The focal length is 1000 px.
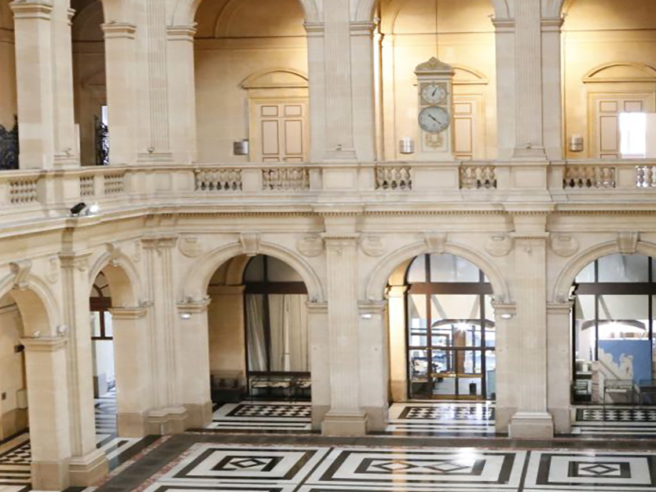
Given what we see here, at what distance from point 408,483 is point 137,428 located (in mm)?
6576

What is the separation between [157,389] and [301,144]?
661 centimetres

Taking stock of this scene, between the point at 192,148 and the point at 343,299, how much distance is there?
476 centimetres

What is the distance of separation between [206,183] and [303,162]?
2.33m

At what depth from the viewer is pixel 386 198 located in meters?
20.9

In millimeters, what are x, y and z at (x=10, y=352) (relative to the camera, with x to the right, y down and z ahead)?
(-6980, 2347, 23564)

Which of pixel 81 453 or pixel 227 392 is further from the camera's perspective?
pixel 227 392

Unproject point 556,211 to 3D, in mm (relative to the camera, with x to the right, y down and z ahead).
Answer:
(4743, -704, 20274)

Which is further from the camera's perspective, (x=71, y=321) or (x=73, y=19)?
(x=73, y=19)

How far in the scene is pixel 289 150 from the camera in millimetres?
24462

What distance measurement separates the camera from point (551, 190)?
20.3 meters

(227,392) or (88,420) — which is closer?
(88,420)

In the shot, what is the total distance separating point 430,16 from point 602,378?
9.63 m

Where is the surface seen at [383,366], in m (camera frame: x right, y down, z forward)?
(1.23, 2.61, 21.77)

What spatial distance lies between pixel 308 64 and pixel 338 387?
7083 mm

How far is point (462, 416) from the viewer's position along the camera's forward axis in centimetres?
2292

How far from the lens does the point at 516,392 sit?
68.6 feet

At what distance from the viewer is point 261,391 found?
1016 inches

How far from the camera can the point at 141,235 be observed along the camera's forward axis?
71.7 feet

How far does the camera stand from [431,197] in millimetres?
20766

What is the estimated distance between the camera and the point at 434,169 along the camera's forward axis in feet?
68.9
